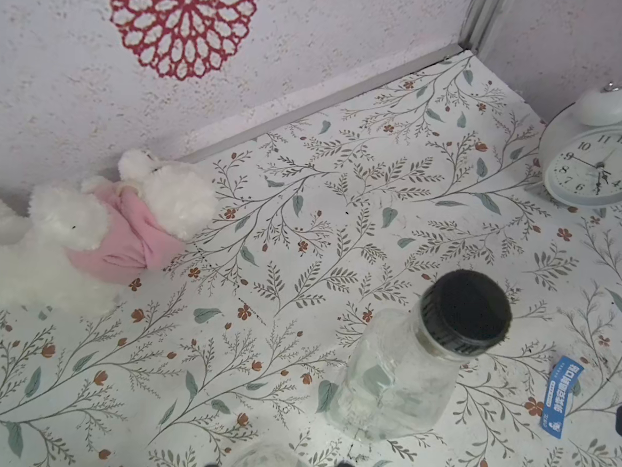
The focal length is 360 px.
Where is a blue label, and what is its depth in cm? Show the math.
Pixel: (565, 372)
Opposite edges: (546, 431), (571, 359)
Apparent span = √((571 - 546)² + (431 - 359)²) = 76 px
Physical span ≈ 7.2 cm
Distance = focal length · physical span / apparent span = 360 · 7.2 / 76 = 34.1 cm
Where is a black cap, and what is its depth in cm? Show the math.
Pixel: (465, 306)
Opposite edges: (436, 341), (496, 284)
Apparent span = √((496 - 436)² + (341 - 284)²) = 83 px
Physical span ≈ 3.0 cm
Distance = focal length · physical span / apparent span = 360 · 3.0 / 83 = 13.0 cm
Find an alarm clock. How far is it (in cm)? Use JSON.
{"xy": [608, 141], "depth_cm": 37.4}
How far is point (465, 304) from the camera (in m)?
0.130
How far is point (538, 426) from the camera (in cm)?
34.7
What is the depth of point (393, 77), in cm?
55.7
